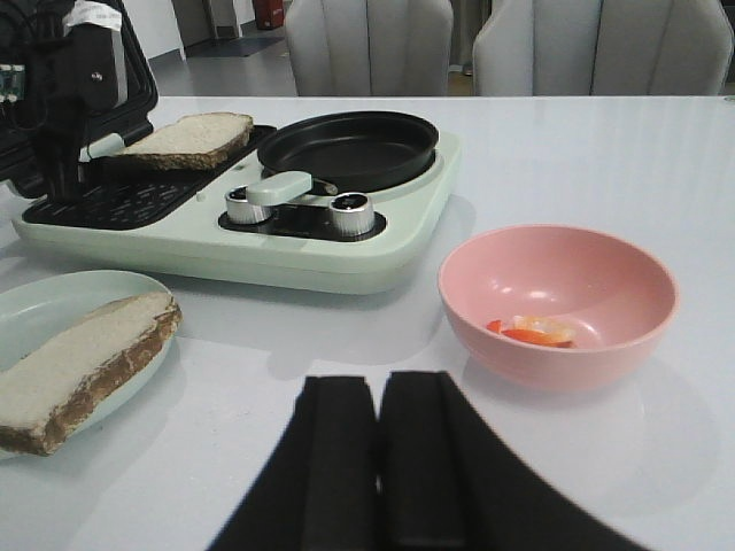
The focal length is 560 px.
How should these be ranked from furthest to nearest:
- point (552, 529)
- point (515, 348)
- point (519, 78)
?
point (519, 78) → point (515, 348) → point (552, 529)

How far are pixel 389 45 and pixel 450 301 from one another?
1.512 m

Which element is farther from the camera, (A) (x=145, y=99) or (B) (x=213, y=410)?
(A) (x=145, y=99)

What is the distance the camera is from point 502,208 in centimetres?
54.5

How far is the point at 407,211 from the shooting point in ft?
1.395

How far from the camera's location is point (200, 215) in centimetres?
44.9

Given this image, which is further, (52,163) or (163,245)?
(52,163)

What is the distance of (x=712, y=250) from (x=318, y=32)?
144.0 cm

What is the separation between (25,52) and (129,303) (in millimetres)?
206

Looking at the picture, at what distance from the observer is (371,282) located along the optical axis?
391 millimetres

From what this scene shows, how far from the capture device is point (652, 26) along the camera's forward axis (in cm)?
110.6

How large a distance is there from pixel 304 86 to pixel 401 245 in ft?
4.643

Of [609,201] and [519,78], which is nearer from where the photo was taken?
[609,201]

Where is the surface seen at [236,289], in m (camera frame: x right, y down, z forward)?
(-0.104, 0.022, 0.459)

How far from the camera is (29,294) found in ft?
1.479

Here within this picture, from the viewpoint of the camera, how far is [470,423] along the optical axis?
9.2 centimetres

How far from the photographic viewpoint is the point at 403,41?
167.0 cm

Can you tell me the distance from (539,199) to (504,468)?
0.508 metres

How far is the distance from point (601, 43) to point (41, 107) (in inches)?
43.39

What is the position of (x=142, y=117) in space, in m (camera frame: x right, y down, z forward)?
(-0.249, -0.163, 0.641)

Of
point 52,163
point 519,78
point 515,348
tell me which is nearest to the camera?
point 515,348

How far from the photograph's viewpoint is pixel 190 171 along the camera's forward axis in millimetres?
536

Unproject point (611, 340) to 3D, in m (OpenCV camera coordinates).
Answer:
(0.151, 0.048, 0.347)
